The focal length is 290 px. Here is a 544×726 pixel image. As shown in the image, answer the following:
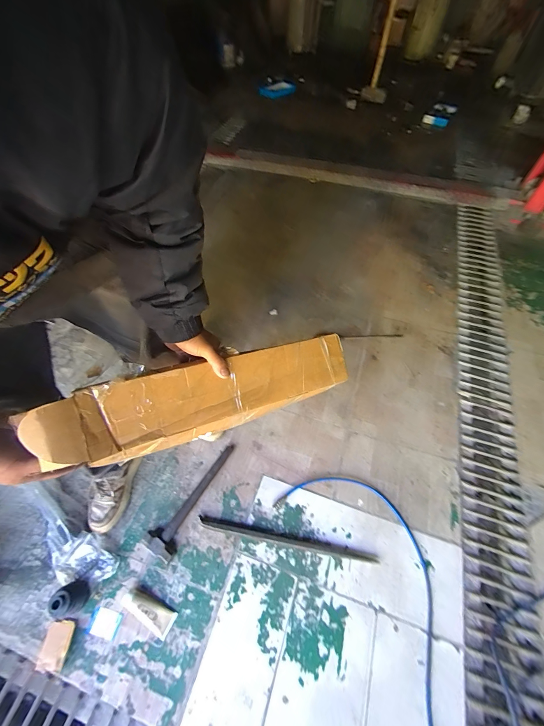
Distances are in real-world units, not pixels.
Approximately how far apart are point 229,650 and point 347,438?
705mm

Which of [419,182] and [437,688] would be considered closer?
[437,688]

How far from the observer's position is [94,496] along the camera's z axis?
2.937 ft

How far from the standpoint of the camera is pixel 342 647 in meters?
0.796

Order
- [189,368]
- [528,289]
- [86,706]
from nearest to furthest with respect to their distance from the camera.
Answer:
[189,368]
[86,706]
[528,289]

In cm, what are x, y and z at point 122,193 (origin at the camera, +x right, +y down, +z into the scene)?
(-13.4, -15.2, 26.0)

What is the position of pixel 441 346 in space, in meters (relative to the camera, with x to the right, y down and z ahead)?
(0.783, -0.075, 1.347)

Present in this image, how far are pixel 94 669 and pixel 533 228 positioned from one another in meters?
2.981

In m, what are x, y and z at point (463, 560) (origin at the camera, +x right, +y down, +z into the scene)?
(0.599, 0.615, 0.911)

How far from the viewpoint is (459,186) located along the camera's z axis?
2155 millimetres

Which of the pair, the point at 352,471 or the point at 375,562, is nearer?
the point at 375,562

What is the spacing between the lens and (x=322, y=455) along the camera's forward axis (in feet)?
3.507

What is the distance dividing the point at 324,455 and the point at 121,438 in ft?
2.559

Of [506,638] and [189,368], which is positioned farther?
[506,638]

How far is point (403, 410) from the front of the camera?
45.40 inches

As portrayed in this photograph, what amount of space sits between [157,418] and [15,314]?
0.882 feet

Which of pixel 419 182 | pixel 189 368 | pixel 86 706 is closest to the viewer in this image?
pixel 189 368

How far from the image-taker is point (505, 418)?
116.8 cm

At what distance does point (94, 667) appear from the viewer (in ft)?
2.489

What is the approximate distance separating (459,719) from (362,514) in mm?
490

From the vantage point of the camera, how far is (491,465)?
107.7 centimetres

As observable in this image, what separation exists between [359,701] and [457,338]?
4.386ft

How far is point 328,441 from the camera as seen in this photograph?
43.12 inches
